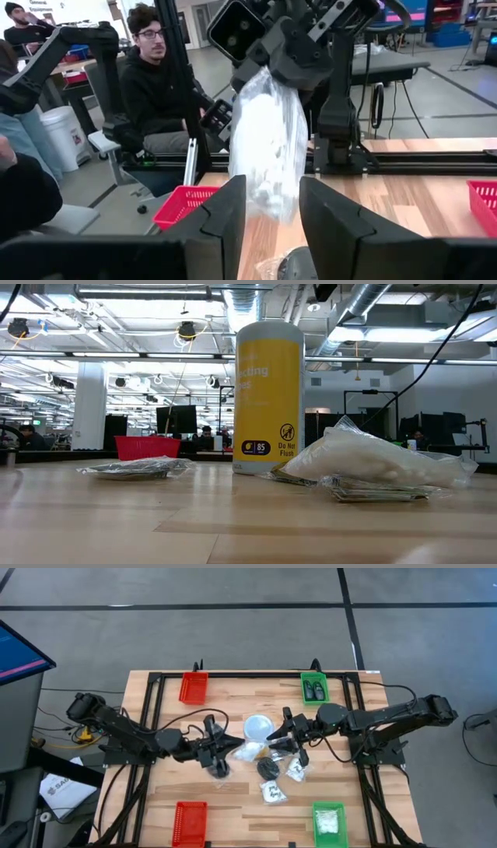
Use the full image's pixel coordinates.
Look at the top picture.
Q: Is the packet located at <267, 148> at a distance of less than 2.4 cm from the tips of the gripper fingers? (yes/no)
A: no
